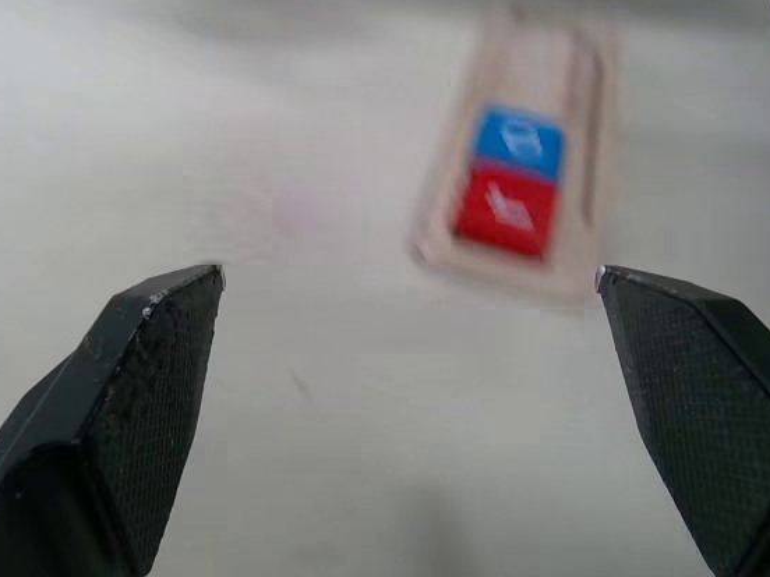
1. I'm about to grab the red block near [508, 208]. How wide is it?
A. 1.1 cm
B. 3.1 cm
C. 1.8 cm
B. 3.1 cm
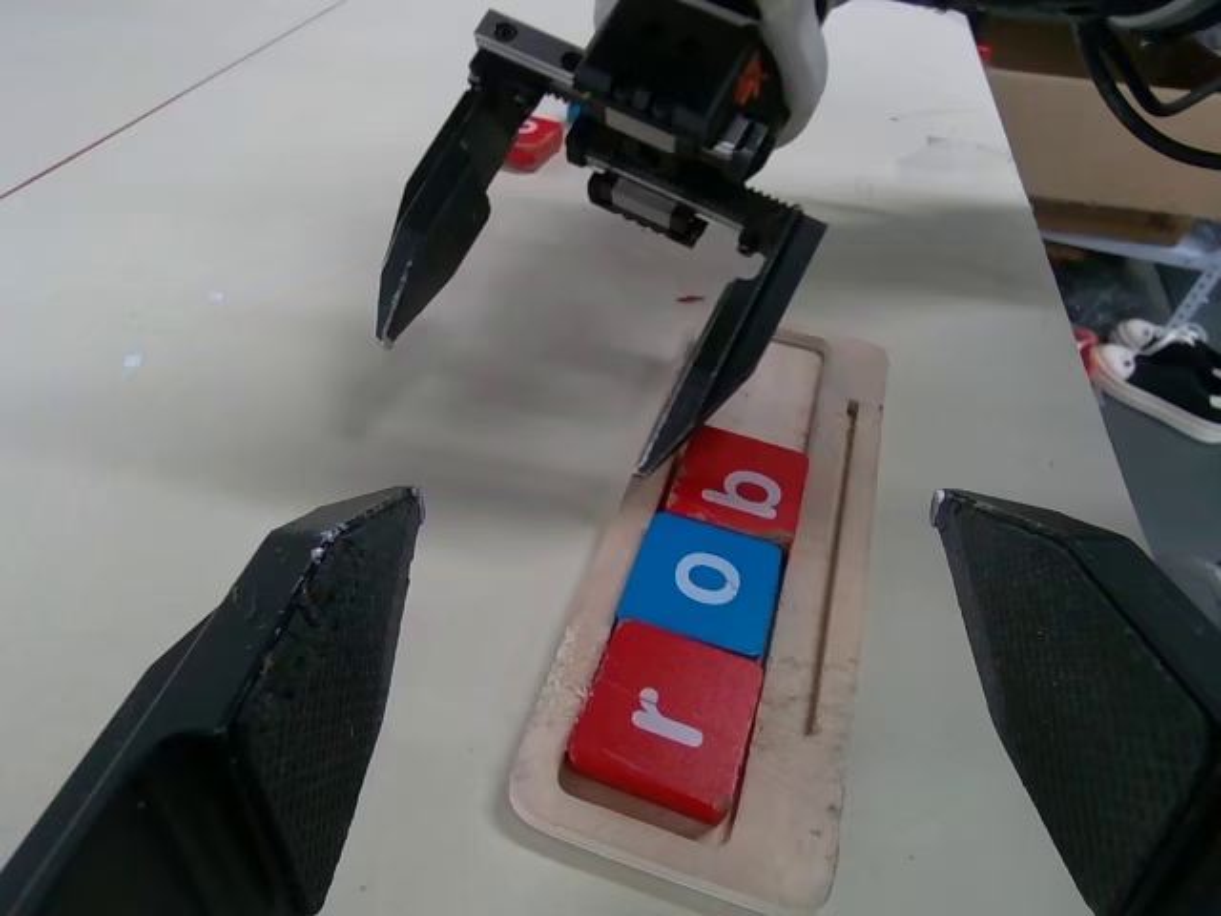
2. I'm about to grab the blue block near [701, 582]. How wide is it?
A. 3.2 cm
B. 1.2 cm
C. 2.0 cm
A. 3.2 cm
